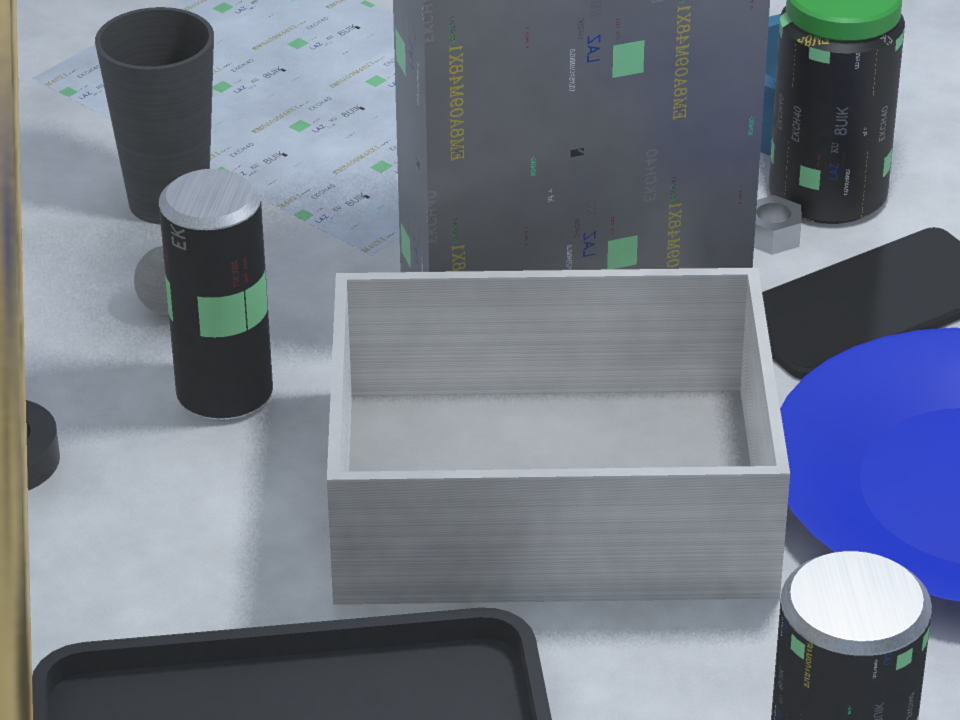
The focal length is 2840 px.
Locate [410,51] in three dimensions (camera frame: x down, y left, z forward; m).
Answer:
(-0.161, 0.036, 1.486)

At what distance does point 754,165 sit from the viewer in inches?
61.83

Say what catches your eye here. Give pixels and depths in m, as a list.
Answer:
- nut [777, 225]: 1.652 m
- phone [864, 300]: 1.609 m

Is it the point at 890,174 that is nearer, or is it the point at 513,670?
the point at 513,670

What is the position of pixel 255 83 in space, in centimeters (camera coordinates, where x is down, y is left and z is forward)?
(-17.6, 14.3, 180.9)

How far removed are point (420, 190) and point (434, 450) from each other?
0.459ft

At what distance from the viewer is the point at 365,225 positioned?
168.4 centimetres

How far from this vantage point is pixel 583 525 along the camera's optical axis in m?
1.39

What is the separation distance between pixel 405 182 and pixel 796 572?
1.299 feet

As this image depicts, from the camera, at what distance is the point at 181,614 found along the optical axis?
4.653ft

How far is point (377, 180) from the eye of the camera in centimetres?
172.1

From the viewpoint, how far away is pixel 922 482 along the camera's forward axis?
1.49m

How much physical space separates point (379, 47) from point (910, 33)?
0.35m

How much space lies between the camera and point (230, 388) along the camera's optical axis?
4.992ft

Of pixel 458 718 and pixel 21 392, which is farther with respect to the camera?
pixel 458 718

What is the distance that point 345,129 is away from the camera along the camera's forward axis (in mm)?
1766

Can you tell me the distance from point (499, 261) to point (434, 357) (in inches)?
2.59

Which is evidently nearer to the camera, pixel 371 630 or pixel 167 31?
pixel 371 630
